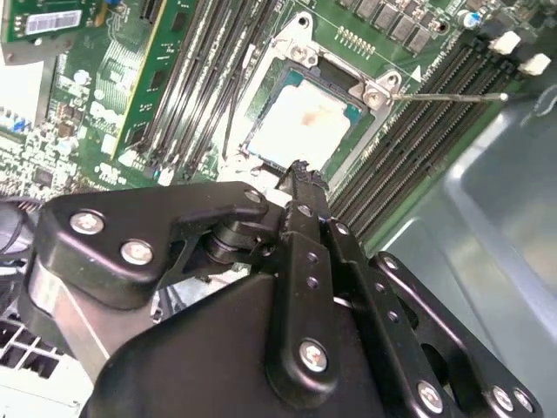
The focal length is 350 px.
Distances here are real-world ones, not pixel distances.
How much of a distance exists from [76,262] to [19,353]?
0.23m

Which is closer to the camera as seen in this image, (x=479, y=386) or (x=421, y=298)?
(x=479, y=386)

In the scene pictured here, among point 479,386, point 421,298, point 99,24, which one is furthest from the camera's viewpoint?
point 99,24

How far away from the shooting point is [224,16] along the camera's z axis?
0.556 ft

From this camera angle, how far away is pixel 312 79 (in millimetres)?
182

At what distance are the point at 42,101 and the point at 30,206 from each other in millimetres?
85

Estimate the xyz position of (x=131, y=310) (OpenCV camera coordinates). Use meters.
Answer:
(-0.029, 0.020, 0.068)

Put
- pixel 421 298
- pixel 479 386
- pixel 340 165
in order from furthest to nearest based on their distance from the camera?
pixel 340 165, pixel 421 298, pixel 479 386

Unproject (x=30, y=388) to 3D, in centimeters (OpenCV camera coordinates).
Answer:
(-16.0, 11.7, 22.1)

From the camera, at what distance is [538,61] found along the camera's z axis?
0.16 meters

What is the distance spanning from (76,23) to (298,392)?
0.556 ft

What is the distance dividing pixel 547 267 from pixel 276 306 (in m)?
0.12

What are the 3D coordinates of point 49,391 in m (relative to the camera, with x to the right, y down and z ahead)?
(-0.148, 0.120, 0.222)

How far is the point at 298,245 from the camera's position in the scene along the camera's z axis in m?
0.09

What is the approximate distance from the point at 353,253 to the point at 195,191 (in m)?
0.05

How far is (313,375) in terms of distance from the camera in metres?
0.06

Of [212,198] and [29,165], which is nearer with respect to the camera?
[212,198]

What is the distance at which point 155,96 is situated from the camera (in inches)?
7.12

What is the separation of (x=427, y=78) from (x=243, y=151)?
10.9 centimetres

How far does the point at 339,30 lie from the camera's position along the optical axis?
172 mm

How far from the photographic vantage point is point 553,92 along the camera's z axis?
166 millimetres

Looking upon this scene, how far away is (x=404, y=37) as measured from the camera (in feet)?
0.55

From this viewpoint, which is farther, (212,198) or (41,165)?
(41,165)
